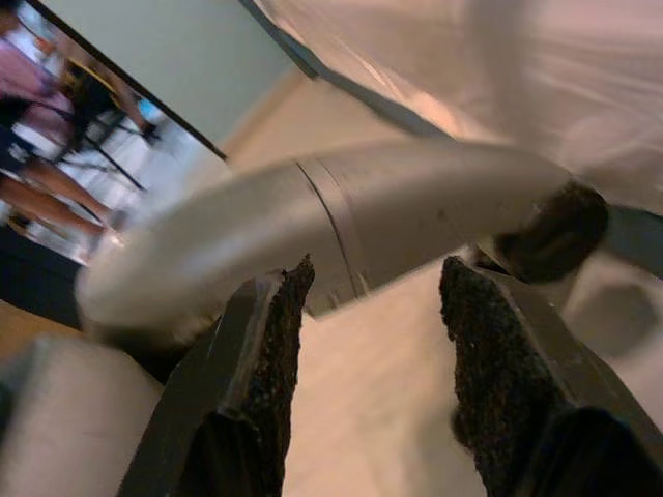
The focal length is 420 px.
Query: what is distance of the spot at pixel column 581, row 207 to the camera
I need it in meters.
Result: 0.303
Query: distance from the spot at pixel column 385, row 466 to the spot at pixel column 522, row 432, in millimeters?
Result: 638
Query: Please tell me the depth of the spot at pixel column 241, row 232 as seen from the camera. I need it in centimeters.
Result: 22.2
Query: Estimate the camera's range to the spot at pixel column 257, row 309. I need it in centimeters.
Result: 7.7
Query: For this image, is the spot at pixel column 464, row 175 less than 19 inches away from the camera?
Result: Yes.
